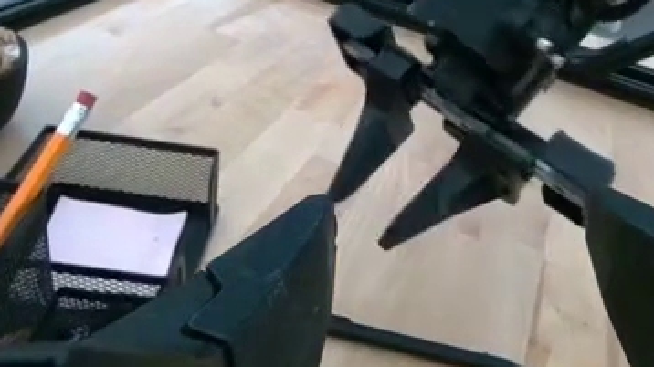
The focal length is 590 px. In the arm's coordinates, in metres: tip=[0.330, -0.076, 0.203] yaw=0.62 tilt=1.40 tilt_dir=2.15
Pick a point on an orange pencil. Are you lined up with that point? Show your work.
Orange pencil: pixel (59, 143)
Going straight down, the gripper lands: below the image
Gap right in the image ≈ -0.133 m
Gap up in the image ≈ 0.117 m
Image right, in the arm's axes = (cos(yaw), sin(yaw)) = (cos(0.62), sin(0.62)) = (0.814, 0.581)
Image up, in the arm's axes = (-sin(yaw), cos(yaw)) = (-0.581, 0.814)
Move = gap right × image right + gap up × image up = -0.133 × (0.814, 0.581) + 0.117 × (-0.581, 0.814) = (-0.176, 0.018) m
Goal = tip + move = (0.330, -0.076) + (-0.176, 0.018) = (0.154, -0.058) m
Distance to move = √((-0.176)² + 0.018²) = 0.177 m
Lined up (within 0.02 m)? 0.177 ≥ 0.02, so no
